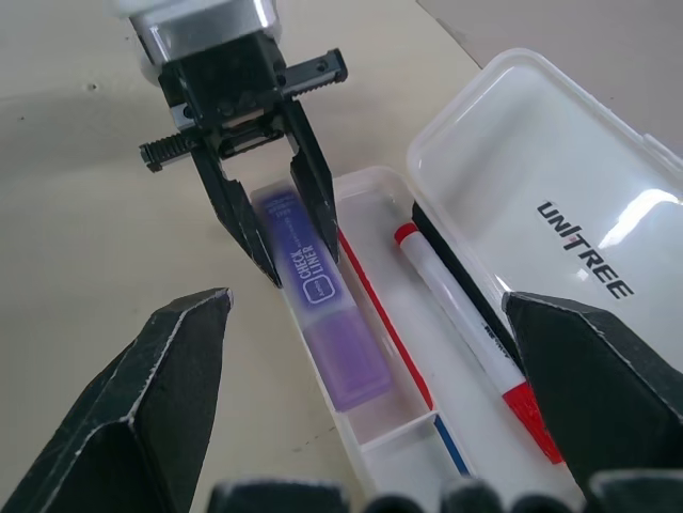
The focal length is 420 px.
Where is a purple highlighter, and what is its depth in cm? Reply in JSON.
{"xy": [319, 310], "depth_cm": 17.4}
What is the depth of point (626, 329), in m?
0.07
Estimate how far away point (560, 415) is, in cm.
8.1
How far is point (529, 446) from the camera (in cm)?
17.9
